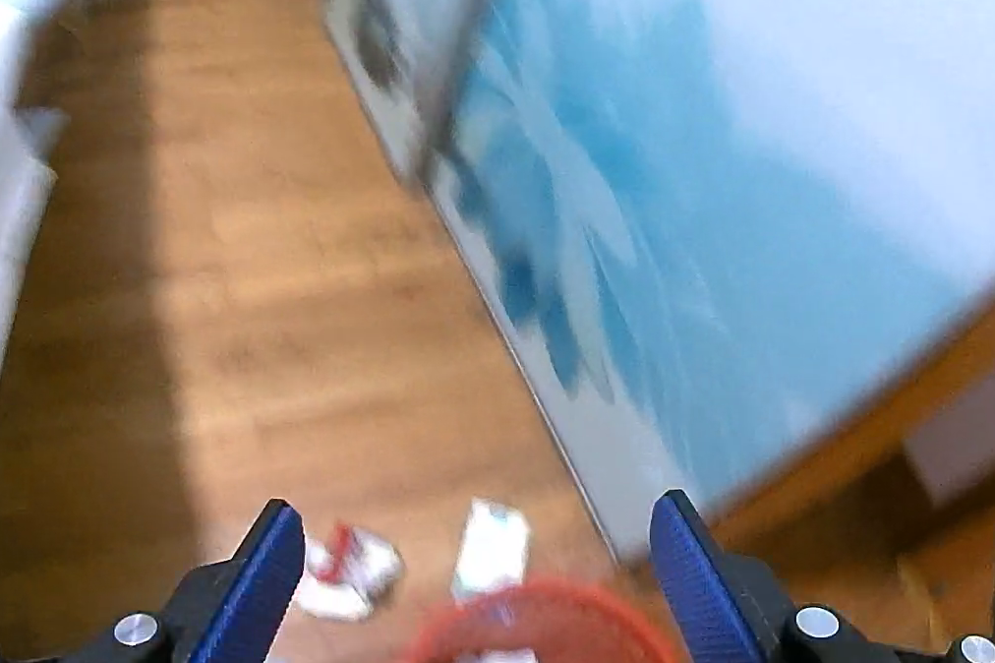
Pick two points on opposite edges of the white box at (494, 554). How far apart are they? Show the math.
Physical span ~ 9.6 cm
Edge pixels: (459, 547), (527, 562)
Span in pixels = sqrt((527 - 459)**2 + (562 - 547)**2) = 70 px
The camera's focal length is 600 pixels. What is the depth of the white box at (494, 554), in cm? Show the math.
Distance from the camera = focal length * physical span / span in pixels = 600 * 9.6 / 70 = 82.3 cm
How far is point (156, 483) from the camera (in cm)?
68.9
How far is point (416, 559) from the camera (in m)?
0.745
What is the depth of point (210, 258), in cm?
90.5
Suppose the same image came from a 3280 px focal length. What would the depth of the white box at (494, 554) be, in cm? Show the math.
Distance from the camera = focal length * physical span / span in pixels = 3280 * 9.6 / 70 = 449.8 cm
